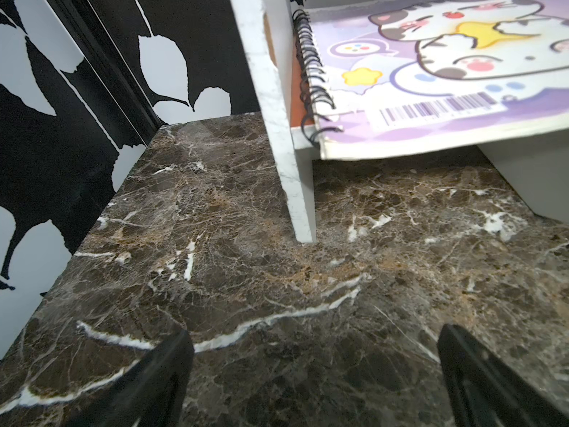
What's the depth of the pastel cat notebook in this frame?
a: 5.3 cm
b: 10.8 cm
c: 22.0 cm
-> b
In this wrist-cam shot, is the pastel cat notebook on the left or the right side of the fingers?
a: right
b: left
-> a
What up/down adjustment of the end effector, in its own frame, centers it on the pastel cat notebook?
a: down 8.8 cm
b: up 8.8 cm
-> b
